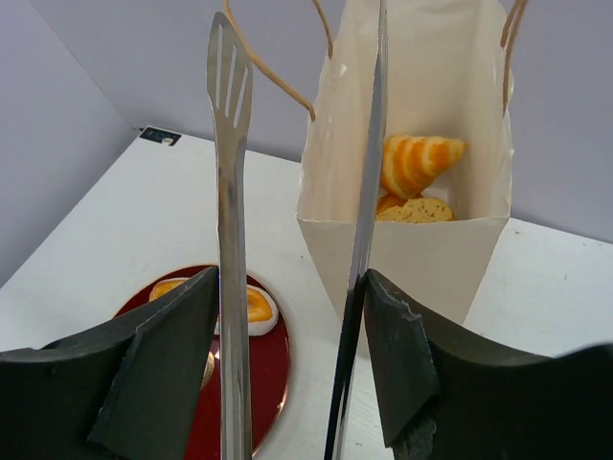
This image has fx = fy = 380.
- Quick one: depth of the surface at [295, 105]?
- approx. 57.5 cm
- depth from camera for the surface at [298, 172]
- approx. 66.9 cm
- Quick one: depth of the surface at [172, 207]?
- approx. 69.4 cm
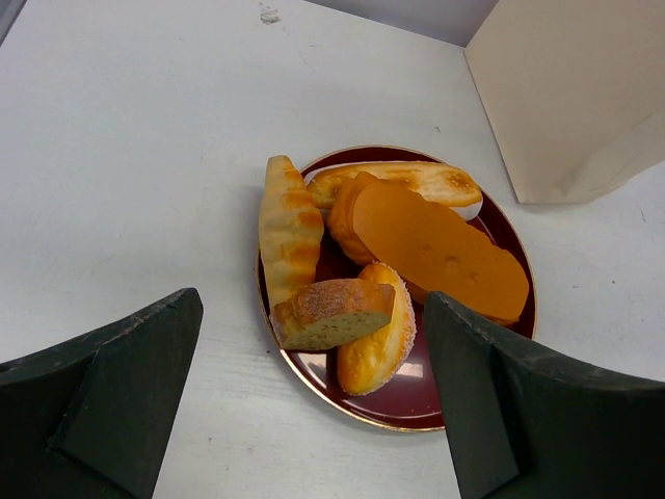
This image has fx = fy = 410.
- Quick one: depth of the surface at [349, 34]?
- approx. 56.4 cm
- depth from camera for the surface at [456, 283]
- approx. 39.6 cm
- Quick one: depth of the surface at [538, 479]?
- approx. 7.3 cm
